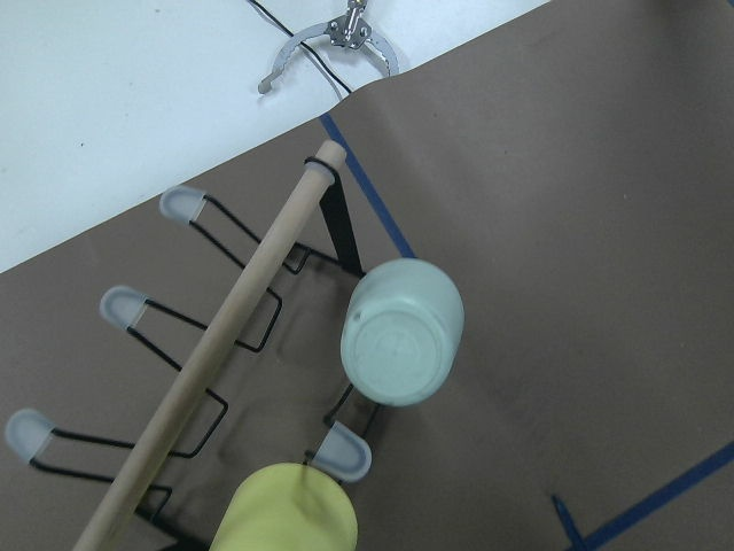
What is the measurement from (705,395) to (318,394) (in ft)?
0.869

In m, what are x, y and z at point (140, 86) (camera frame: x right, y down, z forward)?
(-0.254, -0.215, 0.596)

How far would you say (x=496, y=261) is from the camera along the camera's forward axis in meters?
0.402

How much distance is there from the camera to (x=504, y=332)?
381 millimetres

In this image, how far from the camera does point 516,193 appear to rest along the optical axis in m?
0.424

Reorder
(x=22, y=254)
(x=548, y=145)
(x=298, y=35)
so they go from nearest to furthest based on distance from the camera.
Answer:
(x=548, y=145) → (x=22, y=254) → (x=298, y=35)

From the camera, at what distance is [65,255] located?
1.329 ft

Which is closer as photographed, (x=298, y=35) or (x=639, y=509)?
(x=639, y=509)

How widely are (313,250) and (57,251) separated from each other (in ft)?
0.642

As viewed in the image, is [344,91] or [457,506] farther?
[344,91]

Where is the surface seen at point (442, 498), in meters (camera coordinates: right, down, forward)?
(0.047, 0.140, 0.340)

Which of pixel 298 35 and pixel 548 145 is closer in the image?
pixel 548 145

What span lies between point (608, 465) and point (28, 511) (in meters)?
0.371

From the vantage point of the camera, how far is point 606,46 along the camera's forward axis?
48.0cm

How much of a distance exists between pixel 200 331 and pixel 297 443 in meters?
0.108

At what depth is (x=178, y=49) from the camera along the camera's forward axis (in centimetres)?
60.9

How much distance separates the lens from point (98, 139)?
57.1cm

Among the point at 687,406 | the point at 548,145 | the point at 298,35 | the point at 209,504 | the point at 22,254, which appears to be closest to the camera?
the point at 209,504

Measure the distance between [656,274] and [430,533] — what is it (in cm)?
24.8

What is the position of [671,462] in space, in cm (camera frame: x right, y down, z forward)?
(19.9, 12.0, 34.8)

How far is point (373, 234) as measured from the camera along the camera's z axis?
1.345 feet

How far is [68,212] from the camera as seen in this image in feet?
1.763

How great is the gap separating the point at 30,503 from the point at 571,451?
13.73 inches
